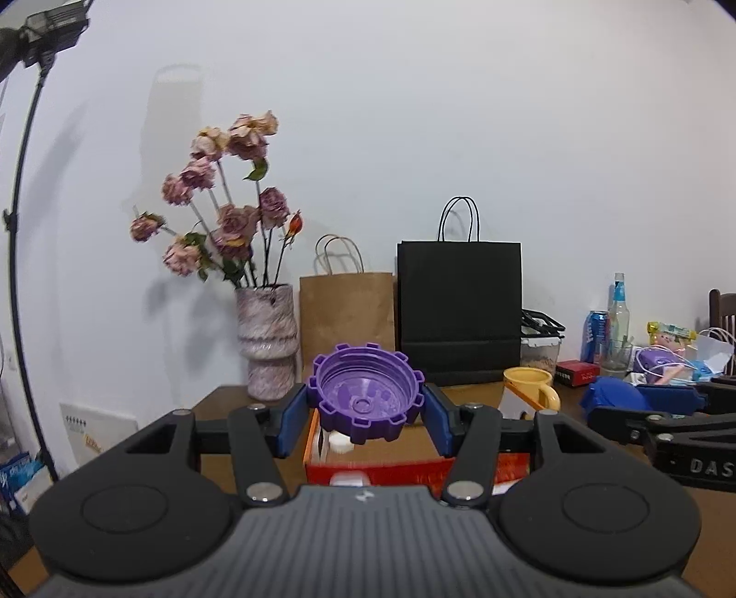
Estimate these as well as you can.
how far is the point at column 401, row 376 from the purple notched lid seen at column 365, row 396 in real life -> 1.9 centimetres.
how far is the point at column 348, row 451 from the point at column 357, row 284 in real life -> 35.7 centimetres.
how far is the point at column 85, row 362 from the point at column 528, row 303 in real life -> 132.7 centimetres.
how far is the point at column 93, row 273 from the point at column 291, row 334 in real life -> 69.5 centimetres.
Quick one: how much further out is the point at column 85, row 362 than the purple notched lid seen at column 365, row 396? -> 67.5 centimetres.
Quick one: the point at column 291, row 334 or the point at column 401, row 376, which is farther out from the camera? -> The point at column 291, row 334.
